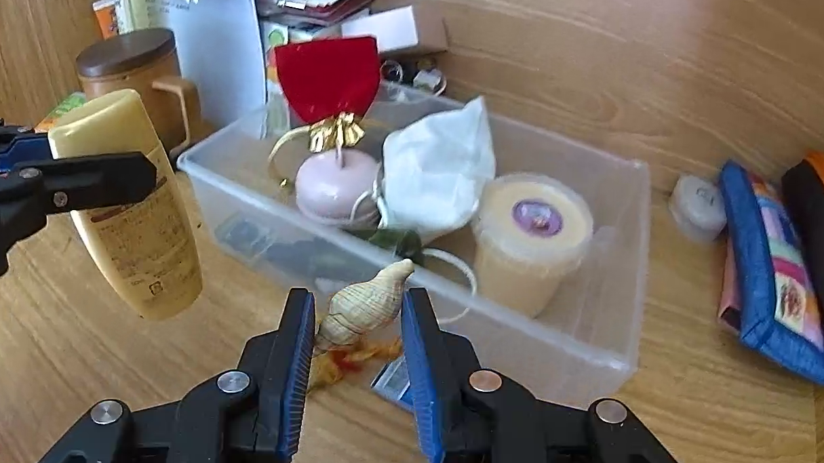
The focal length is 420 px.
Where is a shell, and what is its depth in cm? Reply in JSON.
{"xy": [365, 307], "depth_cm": 11.7}
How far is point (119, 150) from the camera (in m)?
0.133
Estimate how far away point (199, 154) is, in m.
0.244
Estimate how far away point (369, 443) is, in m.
0.179
